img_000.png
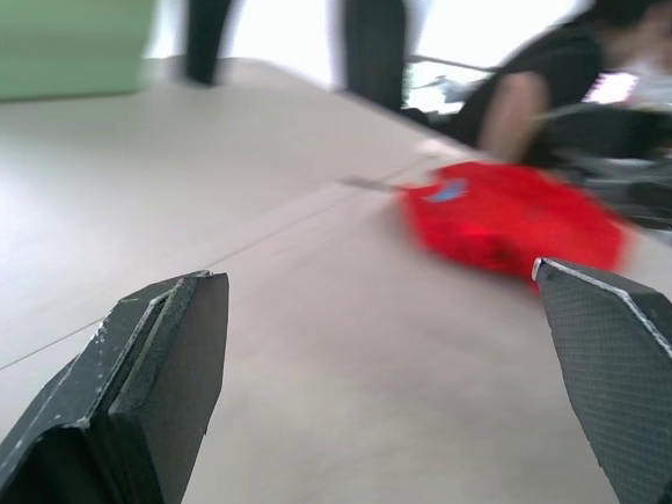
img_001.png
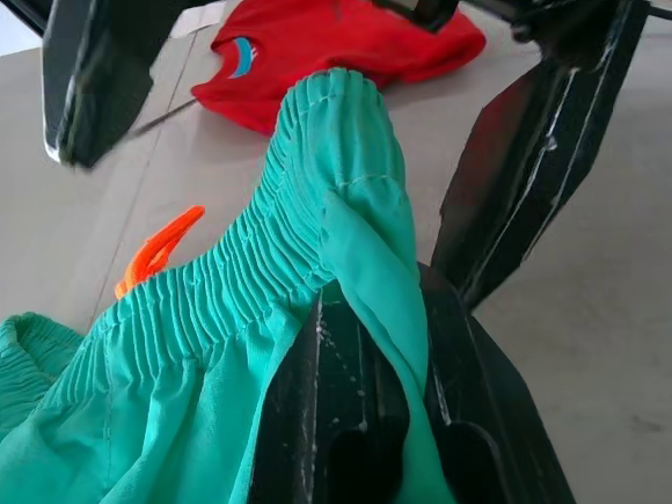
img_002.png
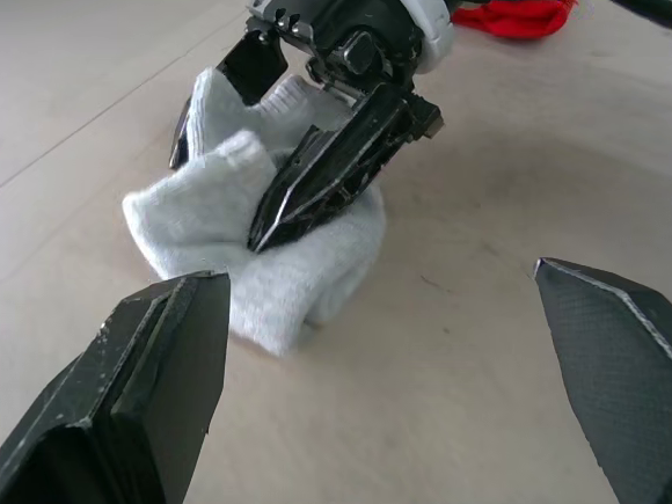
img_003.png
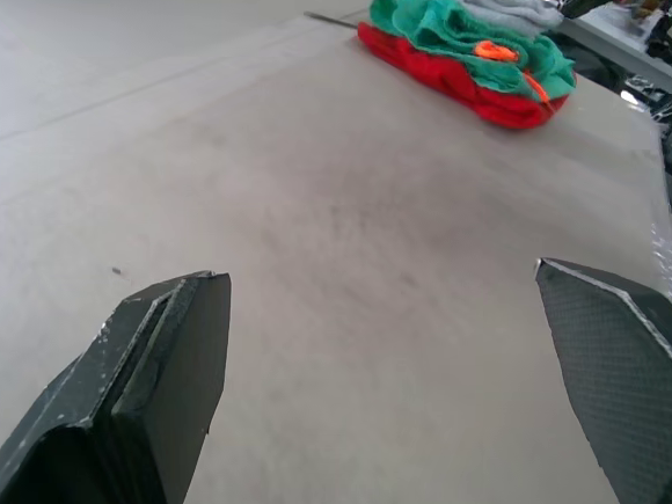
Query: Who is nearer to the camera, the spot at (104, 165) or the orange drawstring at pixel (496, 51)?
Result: The spot at (104, 165)
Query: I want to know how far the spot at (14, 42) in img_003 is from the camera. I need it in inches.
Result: 10.2 inches
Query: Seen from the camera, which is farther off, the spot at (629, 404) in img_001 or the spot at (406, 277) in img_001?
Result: The spot at (629, 404) in img_001
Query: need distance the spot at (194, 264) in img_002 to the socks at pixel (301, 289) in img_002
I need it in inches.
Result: 1.5 inches
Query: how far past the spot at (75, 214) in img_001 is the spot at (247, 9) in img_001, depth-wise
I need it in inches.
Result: 4.3 inches
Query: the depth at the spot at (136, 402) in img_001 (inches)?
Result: 4.5 inches
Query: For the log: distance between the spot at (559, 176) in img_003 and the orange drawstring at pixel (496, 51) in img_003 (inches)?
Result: 4.5 inches
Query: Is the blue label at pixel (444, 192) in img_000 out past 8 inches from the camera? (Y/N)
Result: Y
